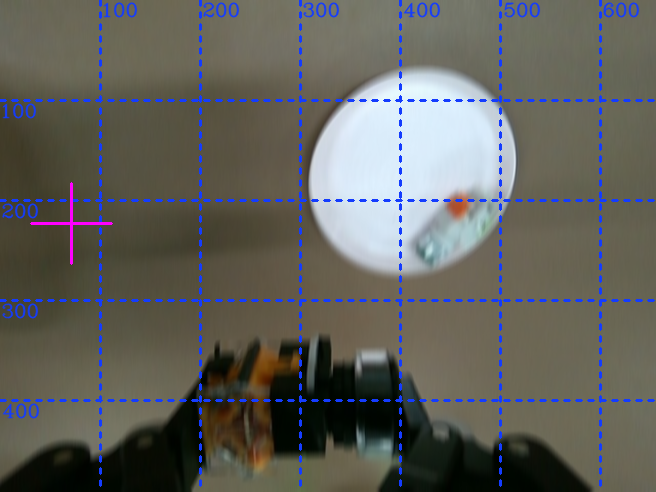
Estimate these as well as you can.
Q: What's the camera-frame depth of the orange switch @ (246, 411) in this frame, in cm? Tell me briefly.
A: Roughly 12.4 cm.
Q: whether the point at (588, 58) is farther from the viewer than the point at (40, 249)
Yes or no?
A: No.
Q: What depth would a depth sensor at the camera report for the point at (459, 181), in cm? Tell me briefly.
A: Depth: 36.8 cm.
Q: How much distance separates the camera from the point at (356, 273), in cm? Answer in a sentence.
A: It's roughly 40.9 cm from the lens.
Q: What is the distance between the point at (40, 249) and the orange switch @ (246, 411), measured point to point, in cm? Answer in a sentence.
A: That's roughly 36.4 cm.
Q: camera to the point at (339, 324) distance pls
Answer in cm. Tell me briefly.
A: Approximately 43.6 cm.
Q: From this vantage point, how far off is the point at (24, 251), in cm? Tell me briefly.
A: Maybe 38.0 cm.
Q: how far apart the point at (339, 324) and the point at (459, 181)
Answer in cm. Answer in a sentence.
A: My estimate is 19.5 cm.
